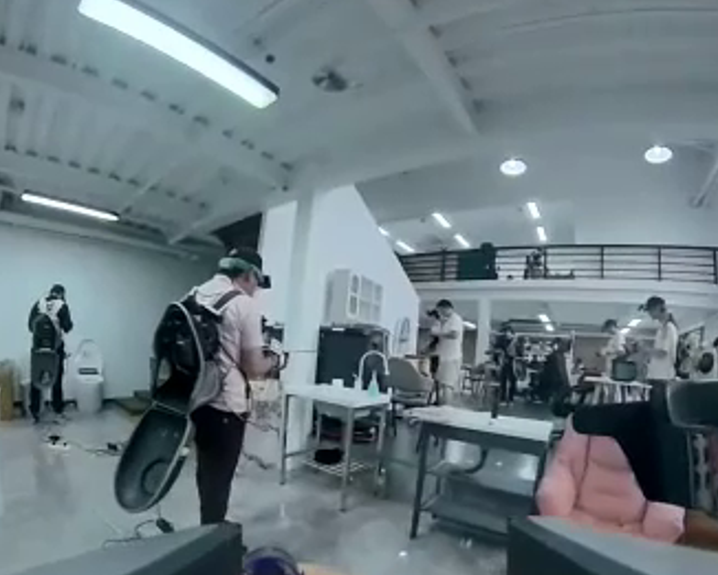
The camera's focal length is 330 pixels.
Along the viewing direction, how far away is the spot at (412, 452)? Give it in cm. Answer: 244 centimetres
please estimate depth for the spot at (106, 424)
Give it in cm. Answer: 324 centimetres
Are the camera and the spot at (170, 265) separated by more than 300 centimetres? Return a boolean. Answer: true
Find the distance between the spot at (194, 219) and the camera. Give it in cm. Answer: 436 centimetres
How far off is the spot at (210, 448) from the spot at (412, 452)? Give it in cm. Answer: 171 centimetres
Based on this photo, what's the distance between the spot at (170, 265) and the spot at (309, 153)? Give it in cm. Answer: 356 centimetres
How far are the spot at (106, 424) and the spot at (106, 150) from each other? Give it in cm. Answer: 304 centimetres
